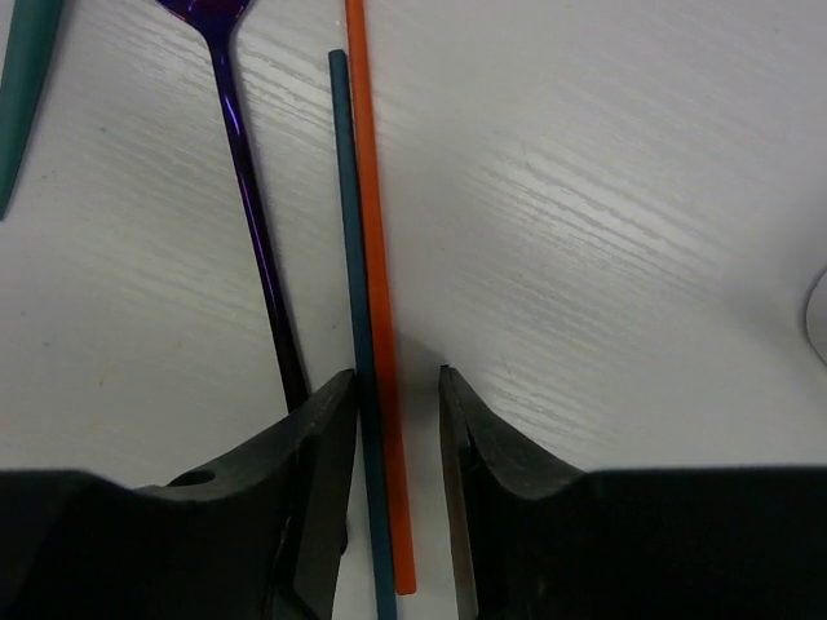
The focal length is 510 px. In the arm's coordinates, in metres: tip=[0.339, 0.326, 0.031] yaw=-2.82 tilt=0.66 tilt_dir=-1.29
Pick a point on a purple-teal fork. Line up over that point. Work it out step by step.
Purple-teal fork: pixel (213, 18)
Going straight down, the gripper lands at: (398, 379)
Offset right in the image ≈ -0.042 m
Offset up in the image ≈ 0.094 m
Image right, in the arm's axes = (cos(yaw), sin(yaw)) = (cos(-2.82), sin(-2.82)) = (-0.949, -0.316)
Image up, in the arm's axes = (-sin(yaw), cos(yaw)) = (0.316, -0.949)
Move = offset right × image right + offset up × image up = -0.042 × (-0.949, -0.316) + 0.094 × (0.316, -0.949) = (0.070, -0.076) m
Target = tip + move = (0.339, 0.326) + (0.070, -0.076) = (0.409, 0.250) m
Distance to move = √(0.070² + (-0.076)²) = 0.103 m
Already lined up (within 0.02 m)? 0.103 ≥ 0.02, so no
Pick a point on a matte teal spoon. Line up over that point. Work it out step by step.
Matte teal spoon: pixel (30, 78)
Going straight down, the gripper lands at: (398, 379)
Offset right in the image ≈ -0.089 m
Offset up in the image ≈ 0.082 m
Image right, in the arm's axes = (cos(yaw), sin(yaw)) = (cos(-2.82), sin(-2.82)) = (-0.949, -0.316)
Image up, in the arm's axes = (-sin(yaw), cos(yaw)) = (0.316, -0.949)
Move = offset right × image right + offset up × image up = -0.089 × (-0.949, -0.316) + 0.082 × (0.316, -0.949) = (0.110, -0.050) m
Target = tip + move = (0.339, 0.326) + (0.110, -0.050) = (0.449, 0.276) m
Distance to move = √(0.110² + (-0.050)²) = 0.121 m
Already lined up (within 0.02 m)? 0.121 ≥ 0.02, so no
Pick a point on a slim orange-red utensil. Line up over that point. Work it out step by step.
Slim orange-red utensil: pixel (357, 31)
Going straight down, the gripper lands at: (398, 379)
Offset right in the image ≈ -0.008 m
Offset up in the image ≈ 0.091 m
Image right, in the arm's axes = (cos(yaw), sin(yaw)) = (cos(-2.82), sin(-2.82)) = (-0.949, -0.316)
Image up, in the arm's axes = (-sin(yaw), cos(yaw)) = (0.316, -0.949)
Move = offset right × image right + offset up × image up = -0.008 × (-0.949, -0.316) + 0.091 × (0.316, -0.949) = (0.036, -0.084) m
Target = tip + move = (0.339, 0.326) + (0.036, -0.084) = (0.375, 0.242) m
Distance to move = √(0.036² + (-0.084)²) = 0.091 m
Already lined up (within 0.02 m)? 0.091 ≥ 0.02, so no
